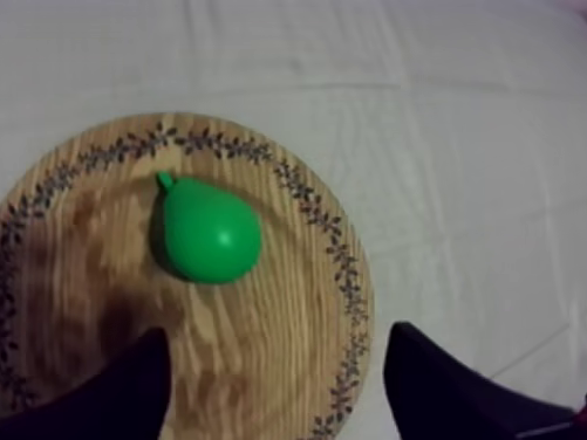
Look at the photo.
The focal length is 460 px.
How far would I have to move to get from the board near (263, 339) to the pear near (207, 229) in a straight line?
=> ~10.4 centimeters
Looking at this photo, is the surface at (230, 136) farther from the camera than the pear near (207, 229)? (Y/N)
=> Y
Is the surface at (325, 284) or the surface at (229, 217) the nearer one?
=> the surface at (229, 217)
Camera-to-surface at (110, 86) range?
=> ~34.4 centimeters
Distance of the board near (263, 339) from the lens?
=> ~35.2 centimeters
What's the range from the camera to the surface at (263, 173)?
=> ~37.2 centimeters
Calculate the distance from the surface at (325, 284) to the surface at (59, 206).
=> ~22.2 centimeters
